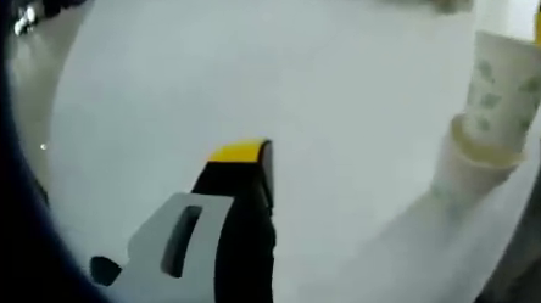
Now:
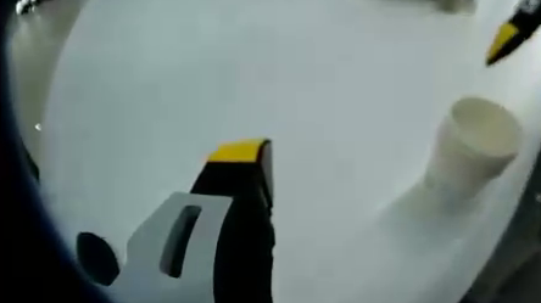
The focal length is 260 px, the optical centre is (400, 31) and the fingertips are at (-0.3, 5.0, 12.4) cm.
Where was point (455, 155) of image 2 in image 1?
[460, 165]
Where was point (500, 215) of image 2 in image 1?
[508, 218]
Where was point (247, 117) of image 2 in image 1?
[248, 127]
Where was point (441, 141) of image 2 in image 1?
[445, 151]
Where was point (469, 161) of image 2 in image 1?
[475, 170]
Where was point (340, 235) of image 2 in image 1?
[347, 246]
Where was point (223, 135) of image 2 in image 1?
[224, 141]
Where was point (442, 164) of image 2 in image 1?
[448, 173]
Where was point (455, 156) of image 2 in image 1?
[460, 165]
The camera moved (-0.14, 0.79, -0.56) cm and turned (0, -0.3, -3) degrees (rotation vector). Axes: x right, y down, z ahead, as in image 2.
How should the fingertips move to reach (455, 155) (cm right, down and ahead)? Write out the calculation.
Match in image 1: (460, 165)
Lens distortion: too large to triangulate
Estimated depth ~ 19.0 cm
Right of the camera ~ 4.4 cm
Down from the camera ~ 10.1 cm
Offset = (right, down, depth) - fingertips = (4.4, 10.1, 19.0) - (-0.3, 5.0, 12.4) = (4.7, 5.1, 6.6) cm
Between the fingers? no
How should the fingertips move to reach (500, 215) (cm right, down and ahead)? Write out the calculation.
Match in image 1: (508, 218)
Lens distortion: too large to triangulate
Estimated depth ~ 22.2 cm
Right of the camera ~ 11.2 cm
Down from the camera ~ 20.8 cm
Offset = (right, down, depth) - fingertips = (11.2, 20.8, 22.2) - (-0.3, 5.0, 12.4) = (11.5, 15.8, 9.8) cm
Between the fingers? no
